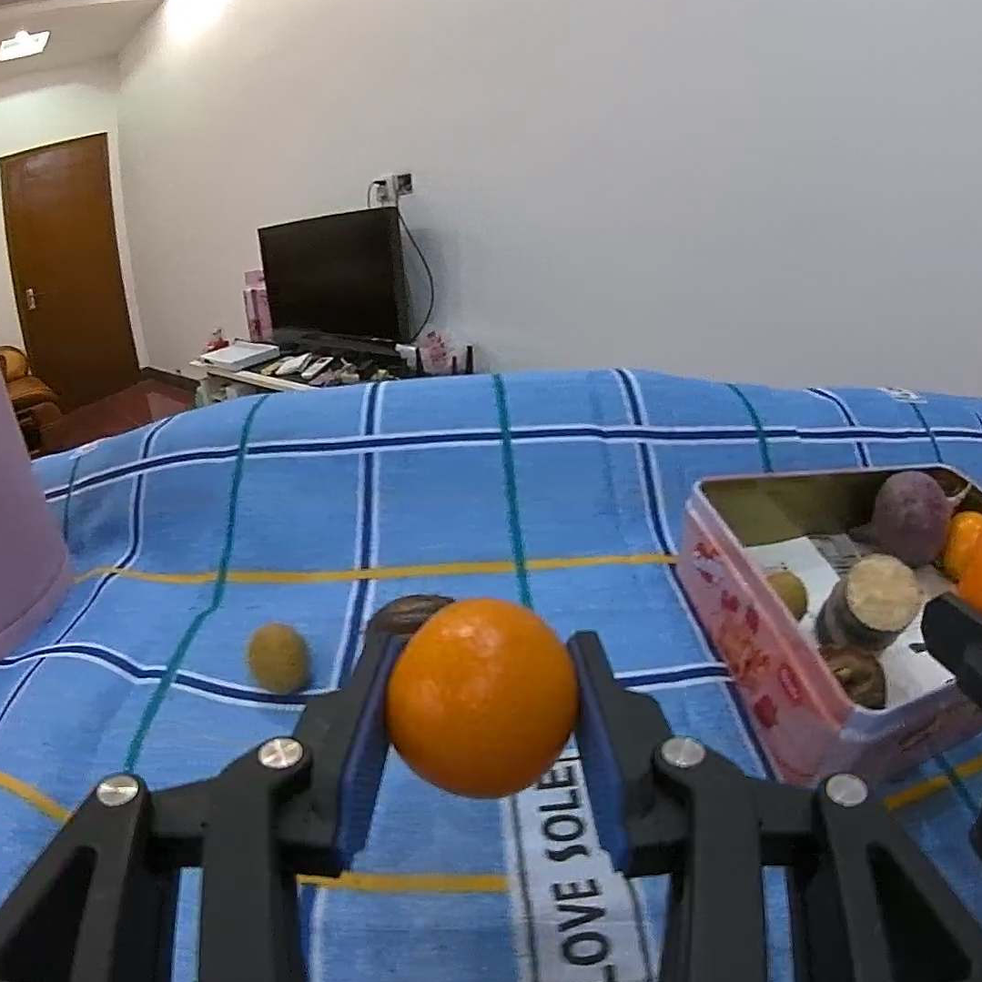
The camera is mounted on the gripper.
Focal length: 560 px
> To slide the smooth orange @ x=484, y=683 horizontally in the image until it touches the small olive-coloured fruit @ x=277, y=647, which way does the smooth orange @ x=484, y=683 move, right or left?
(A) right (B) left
(B)
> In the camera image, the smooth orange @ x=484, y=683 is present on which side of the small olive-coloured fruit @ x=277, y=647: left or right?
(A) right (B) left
(A)
